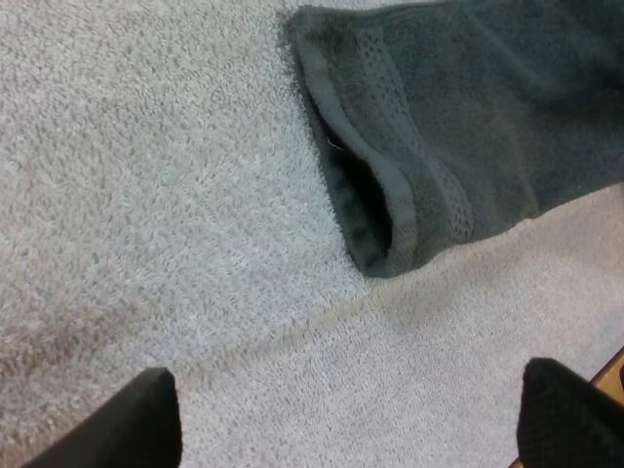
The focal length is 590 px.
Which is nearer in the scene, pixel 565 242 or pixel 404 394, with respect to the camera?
pixel 404 394

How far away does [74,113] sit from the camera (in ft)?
0.706

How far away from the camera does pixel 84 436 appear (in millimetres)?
72

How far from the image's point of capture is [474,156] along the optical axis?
1.078 ft

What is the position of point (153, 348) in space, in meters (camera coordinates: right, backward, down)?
(-0.064, -0.223, 0.039)

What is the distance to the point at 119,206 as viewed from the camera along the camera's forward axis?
221mm

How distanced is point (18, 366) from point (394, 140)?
19.0 centimetres

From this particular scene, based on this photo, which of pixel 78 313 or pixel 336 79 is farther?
pixel 336 79

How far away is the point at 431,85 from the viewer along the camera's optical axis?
0.316 meters

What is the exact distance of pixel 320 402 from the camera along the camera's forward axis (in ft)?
0.888

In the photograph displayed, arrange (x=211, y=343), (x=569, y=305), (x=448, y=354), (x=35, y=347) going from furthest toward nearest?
(x=569, y=305) > (x=448, y=354) > (x=211, y=343) > (x=35, y=347)

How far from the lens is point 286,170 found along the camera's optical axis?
27.2 cm

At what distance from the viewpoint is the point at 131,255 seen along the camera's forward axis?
0.729ft

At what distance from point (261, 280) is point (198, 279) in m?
0.030

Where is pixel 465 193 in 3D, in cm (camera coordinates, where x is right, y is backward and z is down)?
(7.4, -31.3, -2.7)

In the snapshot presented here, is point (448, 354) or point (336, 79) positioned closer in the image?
point (336, 79)

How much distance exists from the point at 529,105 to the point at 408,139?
0.311 ft

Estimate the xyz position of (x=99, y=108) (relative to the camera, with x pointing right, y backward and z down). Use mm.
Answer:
(-83, -221, -50)

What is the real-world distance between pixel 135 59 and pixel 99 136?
3.5cm

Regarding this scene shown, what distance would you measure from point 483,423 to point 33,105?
0.921 feet

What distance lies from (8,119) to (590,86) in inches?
11.66

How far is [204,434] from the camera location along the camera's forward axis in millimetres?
233

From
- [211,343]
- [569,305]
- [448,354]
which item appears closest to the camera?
[211,343]
